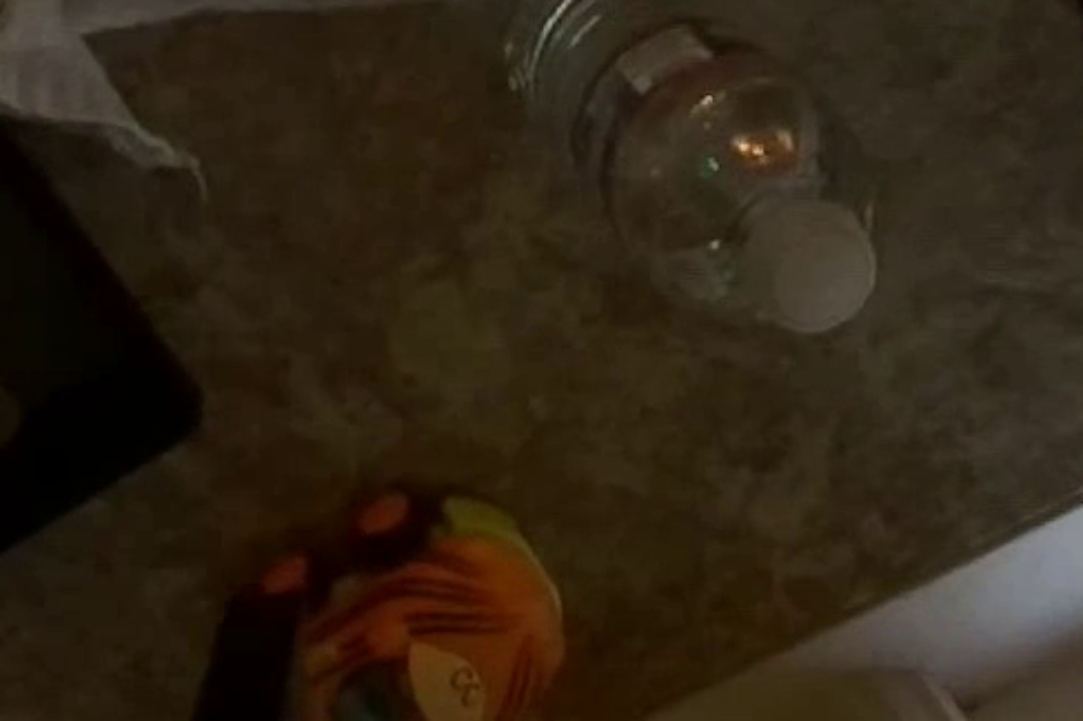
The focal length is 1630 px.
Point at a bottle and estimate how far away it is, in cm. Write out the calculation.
Position in the image: (697, 131)
Edges: (611, 218), (786, 68)
Apparent size = √((786 - 611)² + (218 - 68)²) = 230 px
Physical size ≈ 5.6 cm
Distance from the camera = focal length × physical size / apparent size = 1630 × 5.6 / 230 = 39.7 cm
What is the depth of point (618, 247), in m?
0.569
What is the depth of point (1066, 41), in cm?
55.8
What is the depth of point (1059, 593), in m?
0.749
